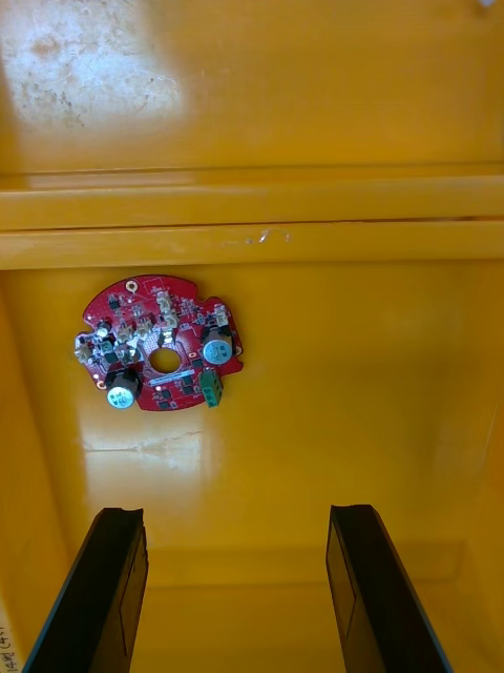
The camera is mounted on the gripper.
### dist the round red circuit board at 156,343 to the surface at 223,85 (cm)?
~13.6 cm.

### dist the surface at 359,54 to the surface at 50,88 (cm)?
~15.0 cm.

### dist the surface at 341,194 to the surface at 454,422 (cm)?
~18.7 cm.

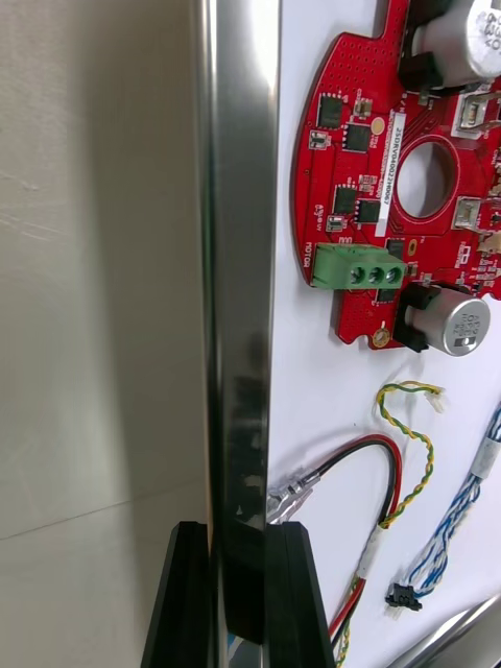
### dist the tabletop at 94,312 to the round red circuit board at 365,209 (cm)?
~8.6 cm.

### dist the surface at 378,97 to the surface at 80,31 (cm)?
~7.9 cm.

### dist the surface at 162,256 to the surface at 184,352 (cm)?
~3.0 cm.

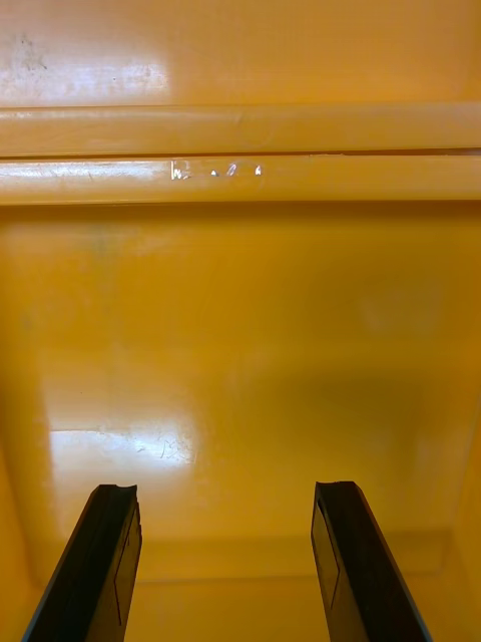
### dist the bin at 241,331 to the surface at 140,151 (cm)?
~11.7 cm.

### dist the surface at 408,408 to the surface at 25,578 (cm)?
~28.1 cm.

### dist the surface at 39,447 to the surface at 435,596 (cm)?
~29.0 cm.

